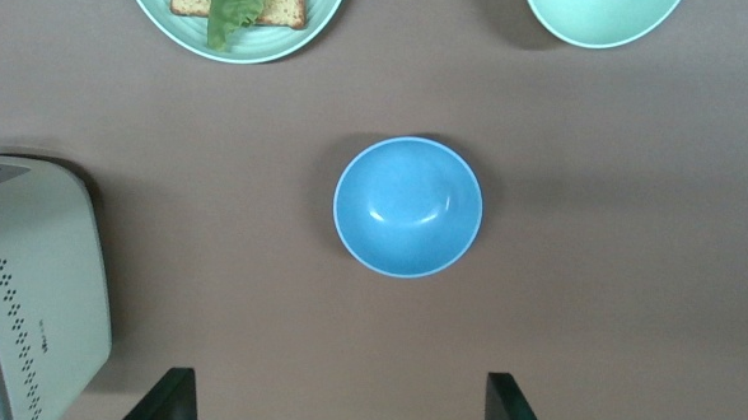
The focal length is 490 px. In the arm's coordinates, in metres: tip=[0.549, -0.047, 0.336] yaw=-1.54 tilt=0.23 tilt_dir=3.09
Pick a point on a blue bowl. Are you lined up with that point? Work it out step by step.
Blue bowl: pixel (407, 206)
Spot straight below the gripper: (367, 171)
Error right in the picture ≈ 0.040 m
Error up in the picture ≈ -0.041 m
Picture right, in the arm's axes = (cos(yaw), sin(yaw)) = (cos(-1.54), sin(-1.54)) = (0.031, -1.000)
Picture up, in the arm's axes = (-sin(yaw), cos(yaw)) = (1.000, 0.031)
Move = error right * picture right + error up * picture up = 0.040 * (0.031, -1.000) + (-0.041) * (1.000, 0.031) = (-0.040, -0.041) m
Target = tip + move = (0.549, -0.047) + (-0.040, -0.041) = (0.509, -0.088) m
Length of the move = sqrt((-0.040)^2 + (-0.041)^2) = 0.057 m
Lined up (within 0.02 m)? 0.057 >= 0.02, so no
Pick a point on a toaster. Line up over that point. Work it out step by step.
Toaster: pixel (36, 331)
Spot straight below the gripper: (367, 171)
Error right in the picture ≈ -0.281 m
Error up in the picture ≈ -0.108 m
Picture right, in the arm's axes = (cos(yaw), sin(yaw)) = (cos(-1.54), sin(-1.54)) = (0.031, -1.000)
Picture up, in the arm's axes = (-sin(yaw), cos(yaw)) = (1.000, 0.031)
Move = error right * picture right + error up * picture up = -0.281 * (0.031, -1.000) + (-0.108) * (1.000, 0.031) = (-0.117, 0.278) m
Target = tip + move = (0.549, -0.047) + (-0.117, 0.278) = (0.432, 0.231) m
Length of the move = sqrt((-0.117)^2 + 0.278^2) = 0.302 m
Lined up to begin with (within 0.02 m)? 0.302 >= 0.02, so no
